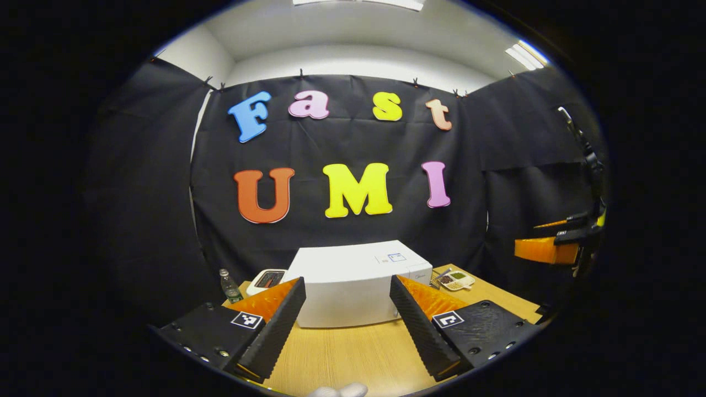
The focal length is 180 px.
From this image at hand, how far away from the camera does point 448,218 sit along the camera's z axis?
0.91 meters

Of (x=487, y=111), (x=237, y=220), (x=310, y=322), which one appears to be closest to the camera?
(x=310, y=322)

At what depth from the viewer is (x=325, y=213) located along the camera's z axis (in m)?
0.83

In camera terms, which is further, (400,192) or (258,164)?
(400,192)

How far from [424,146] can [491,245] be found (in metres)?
0.81

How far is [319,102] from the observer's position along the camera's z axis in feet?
2.70

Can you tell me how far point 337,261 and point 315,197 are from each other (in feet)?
1.39

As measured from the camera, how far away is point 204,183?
656 millimetres

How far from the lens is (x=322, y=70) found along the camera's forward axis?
82.5 centimetres

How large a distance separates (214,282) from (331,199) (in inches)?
33.37

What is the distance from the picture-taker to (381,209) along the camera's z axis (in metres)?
0.88

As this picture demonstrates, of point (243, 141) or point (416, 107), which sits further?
point (416, 107)

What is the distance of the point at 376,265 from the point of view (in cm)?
44.1

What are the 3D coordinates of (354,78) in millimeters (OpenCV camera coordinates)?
(16, -884, 864)

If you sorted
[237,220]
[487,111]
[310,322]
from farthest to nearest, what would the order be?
1. [487,111]
2. [237,220]
3. [310,322]

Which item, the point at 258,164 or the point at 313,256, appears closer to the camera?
the point at 313,256

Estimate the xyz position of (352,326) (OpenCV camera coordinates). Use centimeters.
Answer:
(-0.1, 44.9, 41.9)

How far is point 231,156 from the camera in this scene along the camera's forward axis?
0.71m

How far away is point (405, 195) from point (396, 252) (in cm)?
45.9

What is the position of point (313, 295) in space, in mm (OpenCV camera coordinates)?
(-97, 266, 370)

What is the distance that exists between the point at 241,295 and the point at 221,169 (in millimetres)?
668

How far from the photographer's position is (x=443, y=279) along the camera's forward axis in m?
0.62

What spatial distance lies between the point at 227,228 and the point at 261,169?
37.4 centimetres
